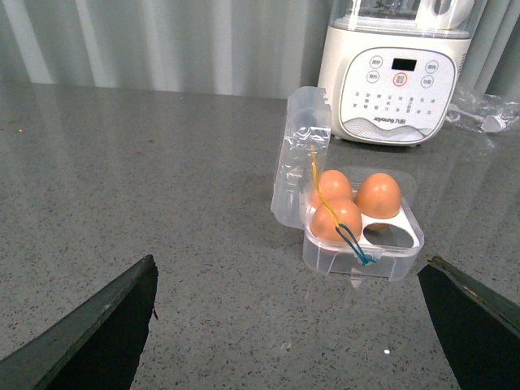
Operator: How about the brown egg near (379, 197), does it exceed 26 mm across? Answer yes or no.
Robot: yes
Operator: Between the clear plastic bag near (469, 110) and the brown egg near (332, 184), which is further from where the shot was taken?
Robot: clear plastic bag
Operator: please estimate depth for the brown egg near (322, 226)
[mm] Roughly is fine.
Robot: 275
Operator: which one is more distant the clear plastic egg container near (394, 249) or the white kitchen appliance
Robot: white kitchen appliance
